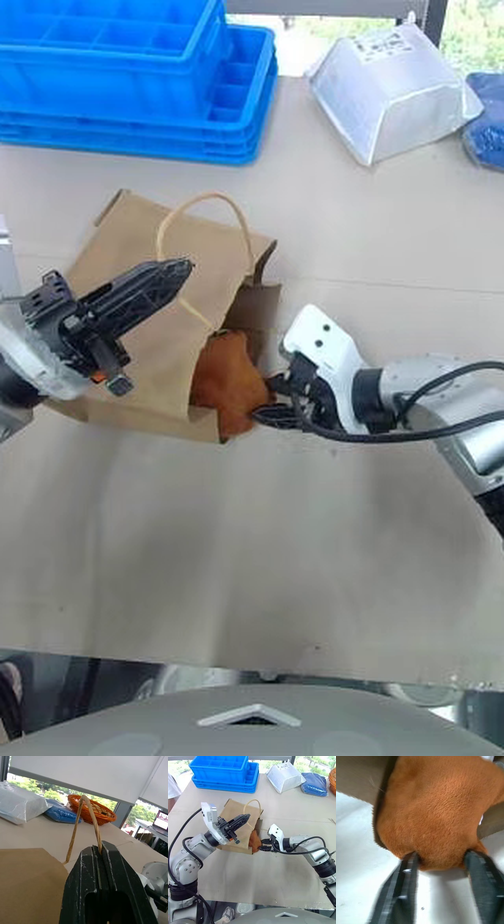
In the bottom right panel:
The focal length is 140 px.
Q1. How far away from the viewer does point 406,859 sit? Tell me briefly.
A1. It's about 84 mm away.

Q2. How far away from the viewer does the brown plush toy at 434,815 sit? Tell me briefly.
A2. It's about 89 mm away.

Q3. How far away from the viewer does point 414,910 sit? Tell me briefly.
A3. It's about 73 mm away.

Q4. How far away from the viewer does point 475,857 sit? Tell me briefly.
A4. It's about 79 mm away.

